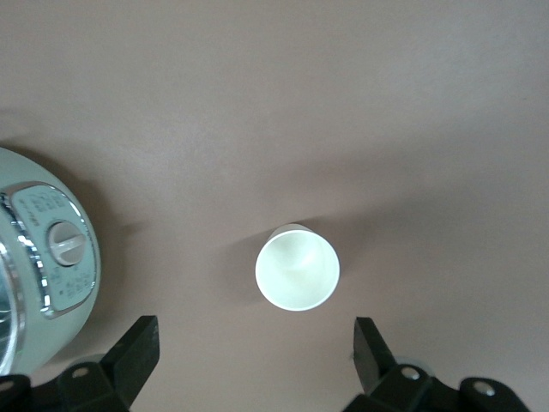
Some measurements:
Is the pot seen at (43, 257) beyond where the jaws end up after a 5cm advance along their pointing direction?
Yes.
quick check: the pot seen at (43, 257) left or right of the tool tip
left
